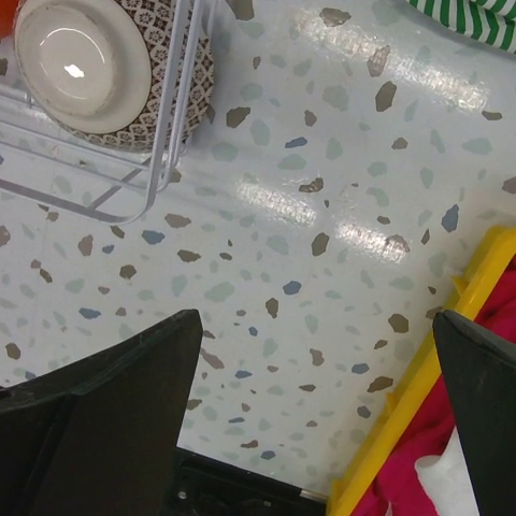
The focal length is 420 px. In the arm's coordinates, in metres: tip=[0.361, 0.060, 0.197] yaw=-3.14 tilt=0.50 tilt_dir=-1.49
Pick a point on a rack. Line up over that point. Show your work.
Rack: at (1, 108)
Where the gripper would land: (328, 198)
Gap right in the image ≈ -0.244 m
Gap up in the image ≈ 0.066 m
Image right, in the arm's axes = (cos(yaw), sin(yaw)) = (cos(-3.14), sin(-3.14)) = (-1.000, -0.002)
Image up, in the arm's axes = (-sin(yaw), cos(yaw)) = (0.002, -1.000)
Move = gap right × image right + gap up × image up = -0.244 × (-1.000, -0.002) + 0.066 × (0.002, -1.000) = (0.244, -0.066) m
Target = tip + move = (0.361, 0.060) + (0.244, -0.066) = (0.605, -0.006) m
Distance to move = √(0.244² + (-0.066)²) = 0.253 m
Lined up already (within 0.02 m)? 0.253 ≥ 0.02, so no
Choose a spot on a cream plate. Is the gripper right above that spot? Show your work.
Cream plate: at (82, 54)
Where the gripper would land: (328, 198)
Gap right in the image ≈ -0.126 m
Gap up in the image ≈ 0.094 m
Image right, in the arm's axes = (cos(yaw), sin(yaw)) = (cos(-3.14), sin(-3.14)) = (-1.000, -0.002)
Image up, in the arm's axes = (-sin(yaw), cos(yaw)) = (0.002, -1.000)
Move = gap right × image right + gap up × image up = -0.126 × (-1.000, -0.002) + 0.094 × (0.002, -1.000) = (0.126, -0.094) m
Target = tip + move = (0.361, 0.060) + (0.126, -0.094) = (0.487, -0.034) m
Distance to move = √(0.126² + (-0.094)²) = 0.157 m
Lined up (within 0.02 m)? 0.157 ≥ 0.02, so no
